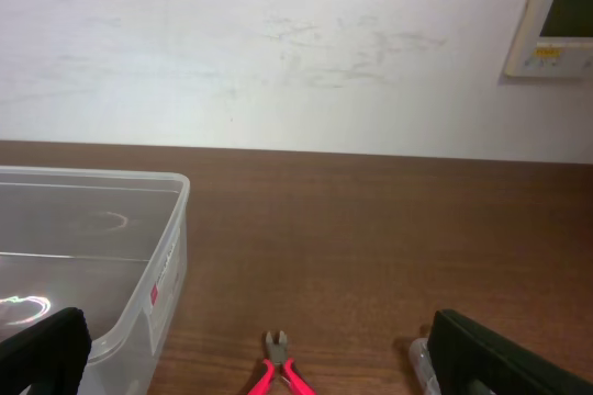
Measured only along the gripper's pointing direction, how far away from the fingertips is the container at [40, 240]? 237 millimeters
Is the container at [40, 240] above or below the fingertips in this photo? Above
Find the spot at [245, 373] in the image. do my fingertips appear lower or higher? Higher
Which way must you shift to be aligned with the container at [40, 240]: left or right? Left
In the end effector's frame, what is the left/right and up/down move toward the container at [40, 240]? Left: 225 millimeters, then down: 120 millimeters
